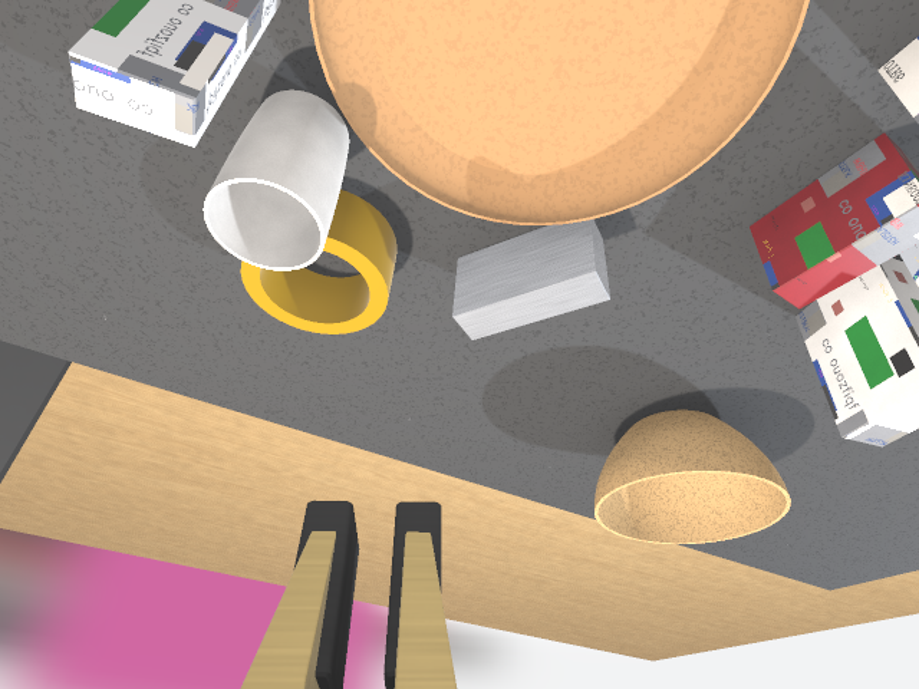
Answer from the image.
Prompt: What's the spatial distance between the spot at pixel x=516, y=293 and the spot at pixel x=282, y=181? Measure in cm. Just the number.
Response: 16.4

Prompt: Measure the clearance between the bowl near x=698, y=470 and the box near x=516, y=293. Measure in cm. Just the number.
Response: 20.7

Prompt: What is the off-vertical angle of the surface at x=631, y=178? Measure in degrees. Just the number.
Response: 49

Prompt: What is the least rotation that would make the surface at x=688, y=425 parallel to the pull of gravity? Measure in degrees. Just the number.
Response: 32

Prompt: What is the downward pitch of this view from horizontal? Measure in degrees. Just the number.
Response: 38

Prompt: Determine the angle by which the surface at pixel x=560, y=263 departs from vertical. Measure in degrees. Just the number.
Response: 0

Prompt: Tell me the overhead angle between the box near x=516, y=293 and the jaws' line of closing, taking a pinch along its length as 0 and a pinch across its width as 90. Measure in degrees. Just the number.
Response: 32

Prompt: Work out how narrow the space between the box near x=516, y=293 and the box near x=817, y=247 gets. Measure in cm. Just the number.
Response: 9.7

